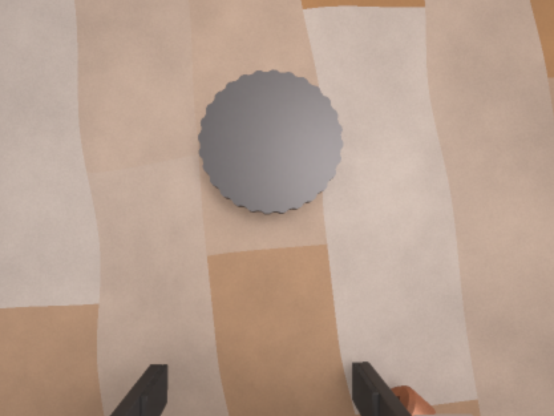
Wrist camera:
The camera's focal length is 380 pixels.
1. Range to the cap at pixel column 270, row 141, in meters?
Looks like 0.151 m.
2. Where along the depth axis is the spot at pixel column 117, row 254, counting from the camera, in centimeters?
15.8 cm, roughly.
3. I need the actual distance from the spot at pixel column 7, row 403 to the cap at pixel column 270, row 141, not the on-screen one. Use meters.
Straight line: 0.151 m.
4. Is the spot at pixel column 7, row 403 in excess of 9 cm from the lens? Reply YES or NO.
YES.
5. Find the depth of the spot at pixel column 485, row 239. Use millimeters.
It's roughly 163 mm from the lens.
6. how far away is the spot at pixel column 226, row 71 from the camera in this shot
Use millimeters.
Around 164 mm.
